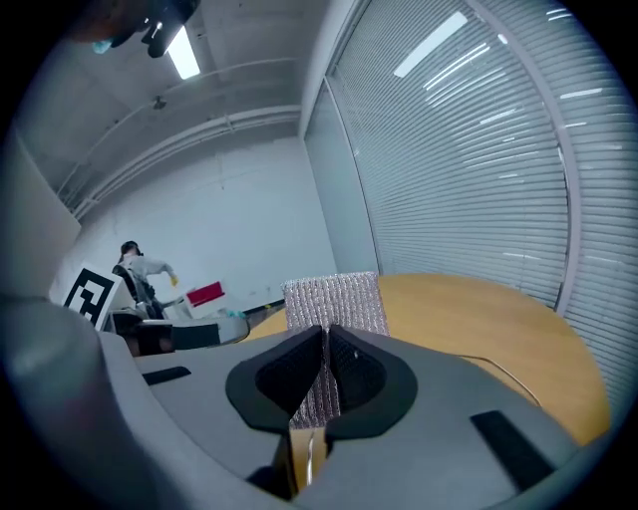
depth of the point at (286,272)
Answer in feet. Spell it out.
seven feet
If I'm looking through this camera, how far away is the point at (264,284)? Answer in feet. Spell it out.
seven feet
From where the camera sits, does the point at (197,196) lie nearer than the point at (368,298)?
no
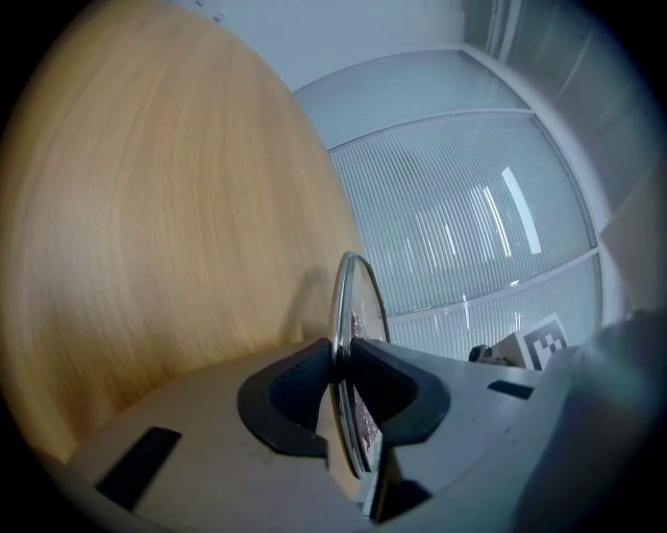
depth of the point at (448,231)
Answer in feet. Spell it out.
two feet
If I'm looking through this camera, how far away is the point at (437,294)? Answer in feet. Spell it out.
two feet
From where the camera sits, does the point at (471,180) lie nearer than the point at (232,294)?
no
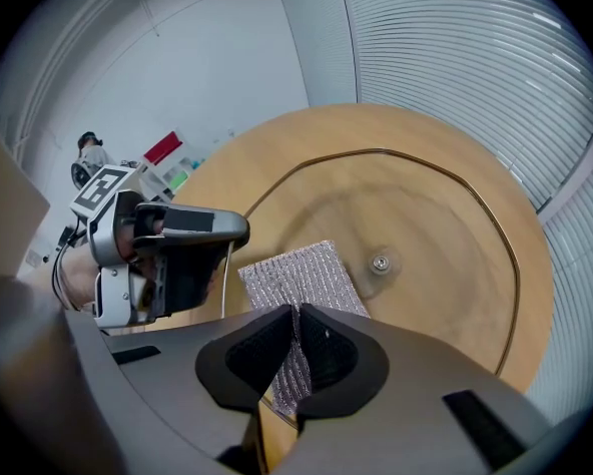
depth of the point at (253,94)
Answer in feet. Spell it out.
four feet
If I'm looking through this camera, how far away is the point at (230,101)? Answer in feet. Spell it out.
four feet
From where the camera sits, does the point at (294,259) lie nearer than the point at (220,307)?
yes
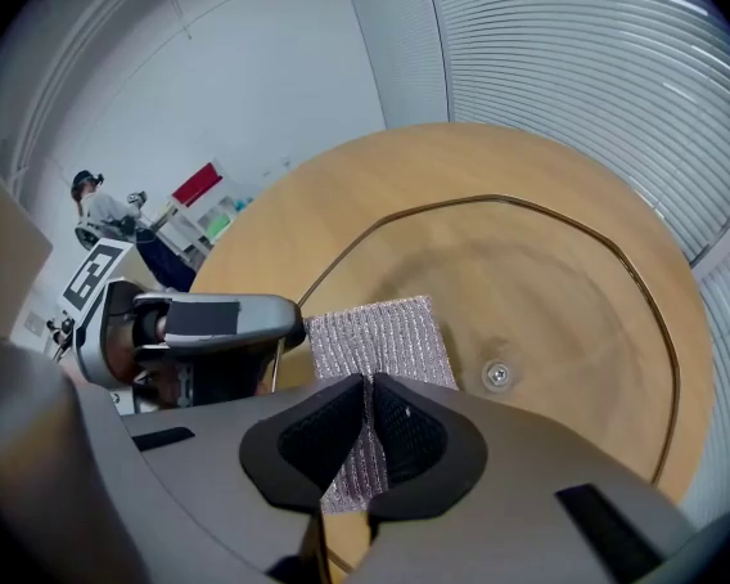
depth of the point at (251,265)
Answer in feet. Spell it out.
one foot
If I'm looking through this camera, how far away is the point at (468,170)? Answer in feet. Spell it out.
one foot
From where the camera sits, does the point at (534,353) lie nearer than the point at (352,252)?
yes
